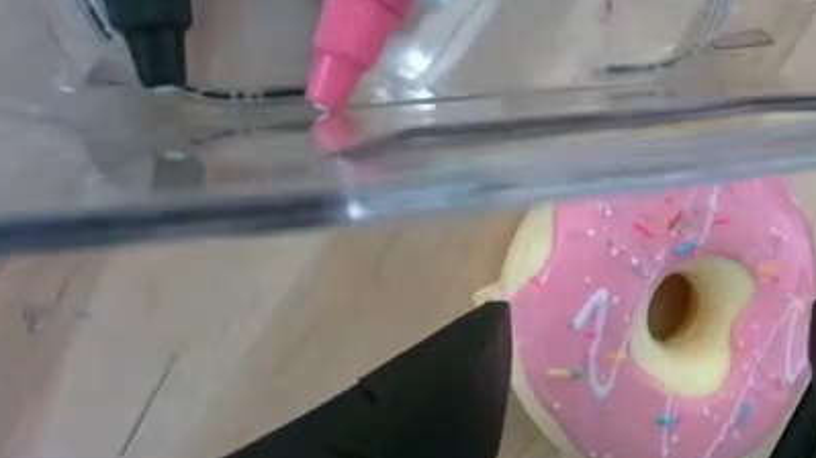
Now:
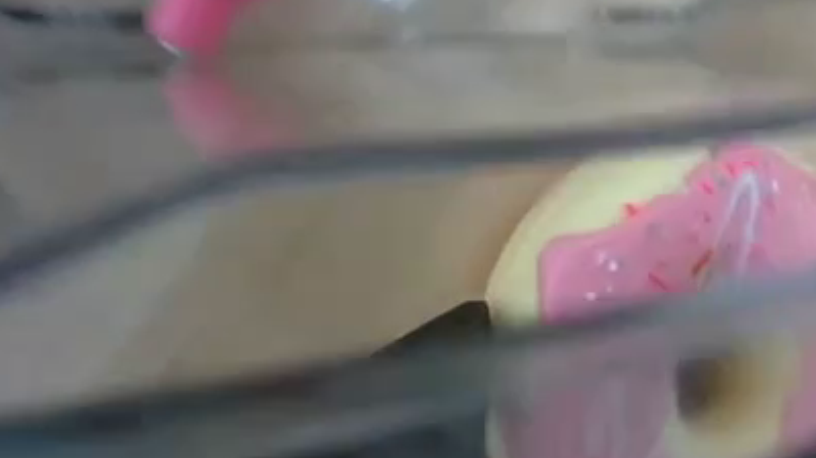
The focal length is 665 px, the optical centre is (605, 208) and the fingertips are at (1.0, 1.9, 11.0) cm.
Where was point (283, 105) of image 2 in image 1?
[395, 139]
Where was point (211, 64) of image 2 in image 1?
[345, 115]
